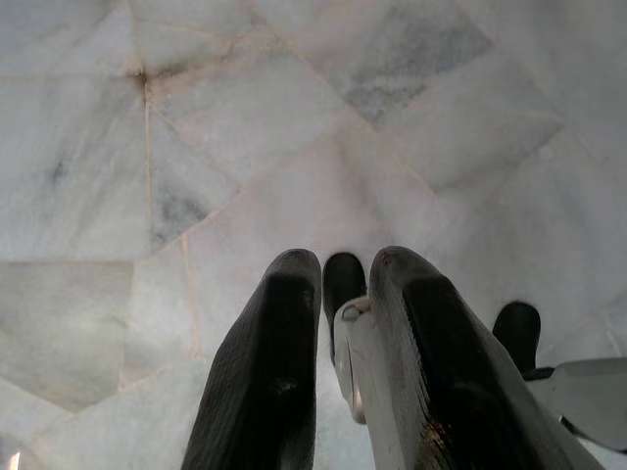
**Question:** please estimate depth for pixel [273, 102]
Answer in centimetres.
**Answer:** 68 centimetres

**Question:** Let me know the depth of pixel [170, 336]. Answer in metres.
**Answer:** 0.66 metres

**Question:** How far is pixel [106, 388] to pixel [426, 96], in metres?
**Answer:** 0.73 metres

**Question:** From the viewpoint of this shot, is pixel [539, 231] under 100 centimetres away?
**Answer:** Yes

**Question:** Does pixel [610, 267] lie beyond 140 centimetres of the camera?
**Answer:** No

